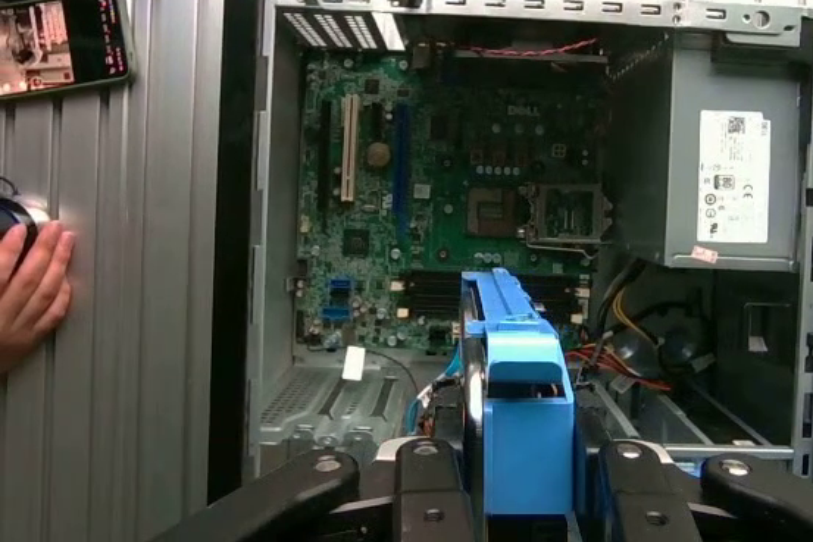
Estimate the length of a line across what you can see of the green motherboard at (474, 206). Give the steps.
Physical size: about 24.9 cm
Opposite edges: (298, 199), (607, 213)
Size in the image = sqrt((607 - 298)^2 + (213 - 199)^2) = 309 px
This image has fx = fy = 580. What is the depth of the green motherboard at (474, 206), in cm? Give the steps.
Distance from the camera = focal length * physical size / size in the image = 580 * 24.9 / 309 = 46.7 cm
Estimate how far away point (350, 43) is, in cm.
45.1
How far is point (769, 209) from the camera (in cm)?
34.3
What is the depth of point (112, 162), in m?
0.49
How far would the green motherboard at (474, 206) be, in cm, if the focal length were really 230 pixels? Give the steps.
Distance from the camera = focal length * physical size / size in the image = 230 * 24.9 / 309 = 18.5 cm
